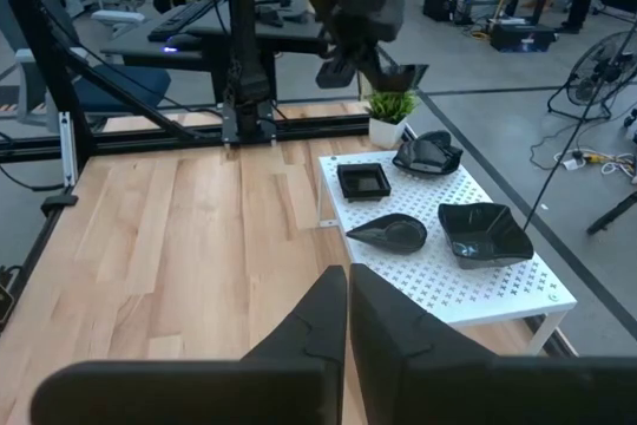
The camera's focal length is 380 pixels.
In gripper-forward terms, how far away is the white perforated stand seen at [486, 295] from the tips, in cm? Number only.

25.4

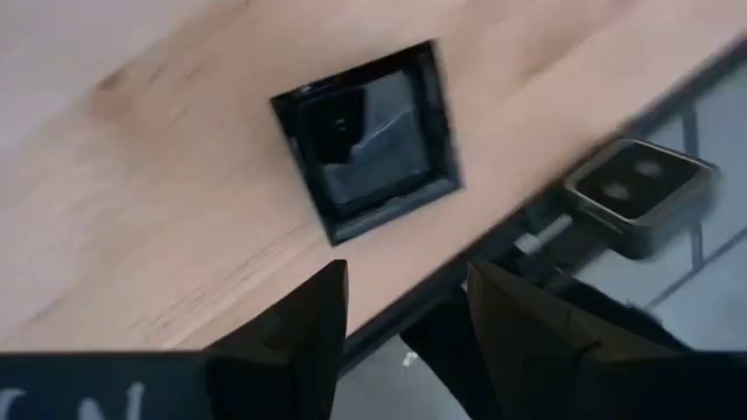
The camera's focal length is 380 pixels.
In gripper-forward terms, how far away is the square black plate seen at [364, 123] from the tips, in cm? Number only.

4.4

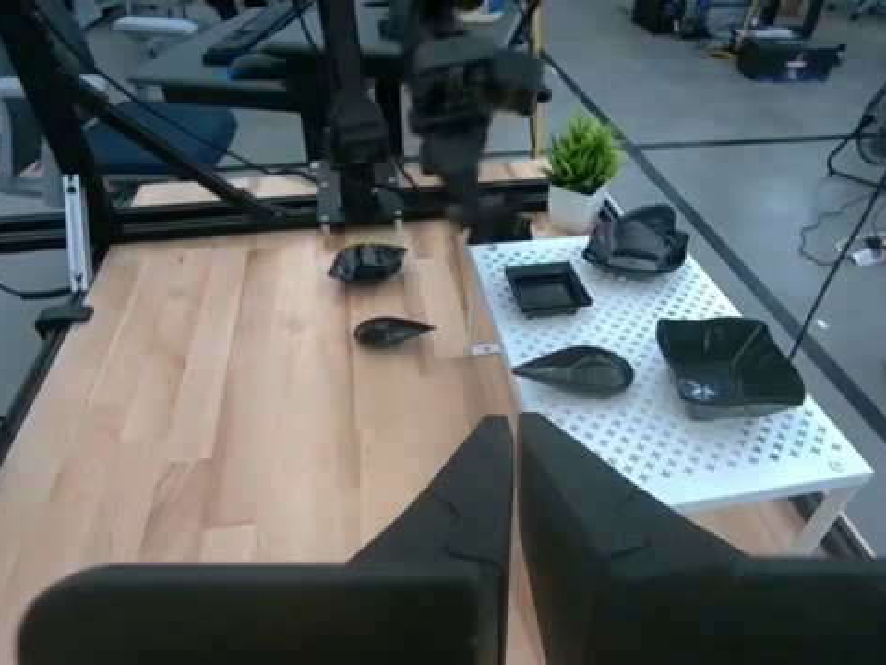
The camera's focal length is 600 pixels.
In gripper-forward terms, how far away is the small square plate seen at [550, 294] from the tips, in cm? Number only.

41.2

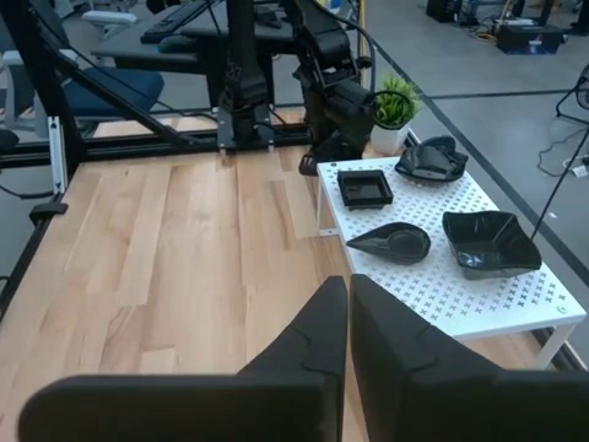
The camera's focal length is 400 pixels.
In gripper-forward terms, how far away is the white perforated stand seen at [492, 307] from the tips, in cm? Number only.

25.4

